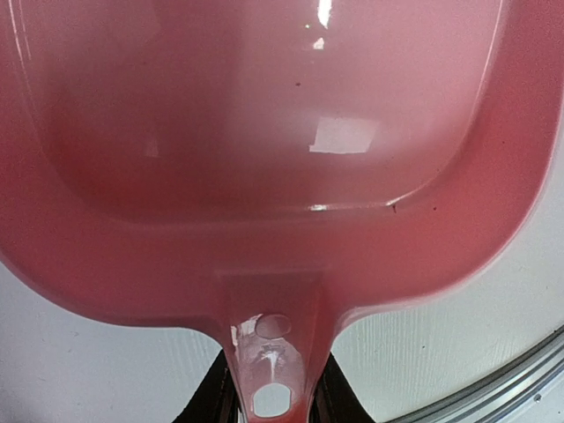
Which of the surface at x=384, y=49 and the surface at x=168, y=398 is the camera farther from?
I think the surface at x=168, y=398.
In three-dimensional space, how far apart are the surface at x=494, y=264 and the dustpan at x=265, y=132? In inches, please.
Straight line: 9.1 in.
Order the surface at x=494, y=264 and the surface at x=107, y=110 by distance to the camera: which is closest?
The surface at x=107, y=110 is closest.
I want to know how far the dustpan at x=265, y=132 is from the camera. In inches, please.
The depth is 2.8 in.
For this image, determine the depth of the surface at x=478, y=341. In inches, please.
About 8.0 in from the camera.
